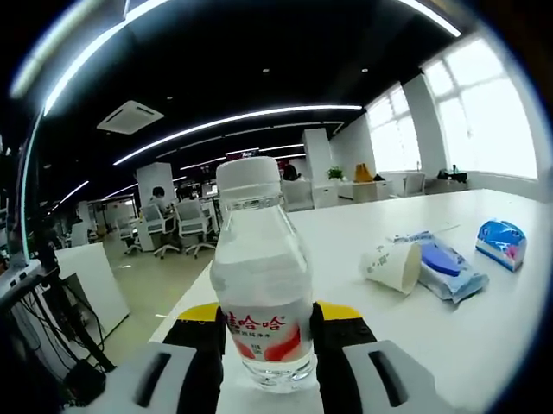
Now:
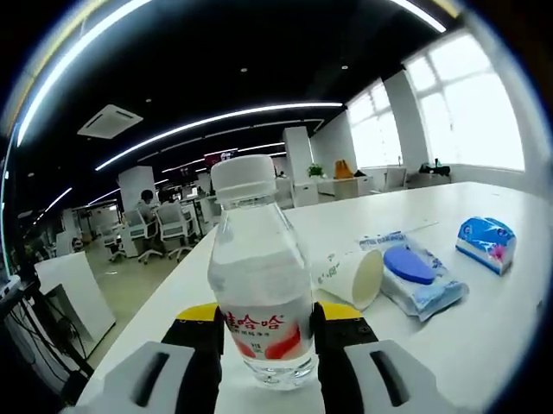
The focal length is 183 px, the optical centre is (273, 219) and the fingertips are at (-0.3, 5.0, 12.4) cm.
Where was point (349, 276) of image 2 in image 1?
[399, 264]
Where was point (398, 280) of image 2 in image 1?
[433, 271]
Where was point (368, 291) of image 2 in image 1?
[411, 279]
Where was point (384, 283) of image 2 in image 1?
[421, 273]
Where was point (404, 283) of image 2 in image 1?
[438, 273]
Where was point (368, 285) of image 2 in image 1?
[412, 273]
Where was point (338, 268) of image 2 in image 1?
[388, 257]
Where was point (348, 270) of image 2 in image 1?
[398, 259]
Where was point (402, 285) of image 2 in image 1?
[437, 274]
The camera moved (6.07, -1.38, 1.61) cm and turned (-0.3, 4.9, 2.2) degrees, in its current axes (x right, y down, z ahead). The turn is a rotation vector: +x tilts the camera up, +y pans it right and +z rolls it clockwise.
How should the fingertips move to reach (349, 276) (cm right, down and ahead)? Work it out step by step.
In image 1: (399, 264)
Lens distortion: too large to triangulate
Depth ≈ 18.3 cm
Right of the camera ≈ 8.4 cm
Down from the camera ≈ 6.3 cm
From the fingertips = (right, down, depth) − fingertips = (8.4, 6.3, 18.3) − (-0.3, 5.0, 12.4) = (8.7, 1.3, 5.9) cm
Between the fingers? no
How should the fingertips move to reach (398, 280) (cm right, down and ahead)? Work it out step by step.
In image 1: (433, 271)
Lens distortion: too large to triangulate
Depth ≈ 19.3 cm
Right of the camera ≈ 16.9 cm
Down from the camera ≈ 8.3 cm
From the fingertips = (right, down, depth) − fingertips = (16.9, 8.3, 19.3) − (-0.3, 5.0, 12.4) = (17.2, 3.3, 6.9) cm
Between the fingers? no
